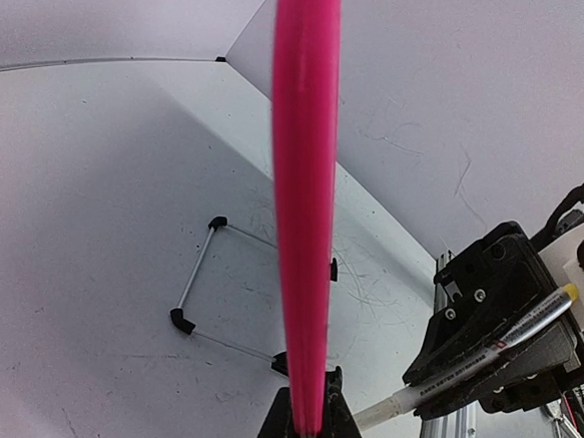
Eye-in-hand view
[request] Specify the displacement of the fingertips to the pink bar, resolved along the gripper's left-right, up-down and forward-back axes.
A) left 0.0 in; down 3.7 in; back 1.0 in
B) left 0.0 in; up 3.7 in; back 1.0 in
[reply] B) left 0.0 in; up 3.7 in; back 1.0 in
